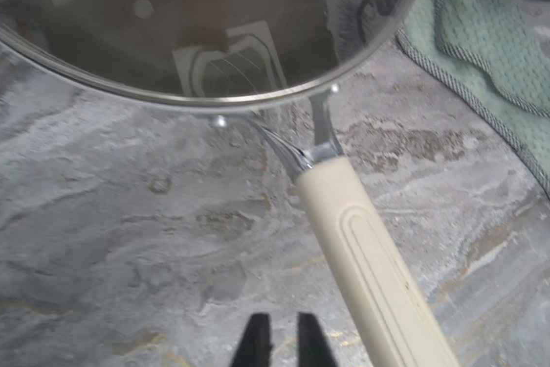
Which way should I jog the tool to line it up with the cloth at x=463, y=34, left or right? Reply in plain English.
Answer: Right, judging by the image.
how far ahead along the gripper direction is the cloth at x=463, y=34
Reply in plain English.
Answer: The cloth at x=463, y=34 is 0.274 meters ahead.
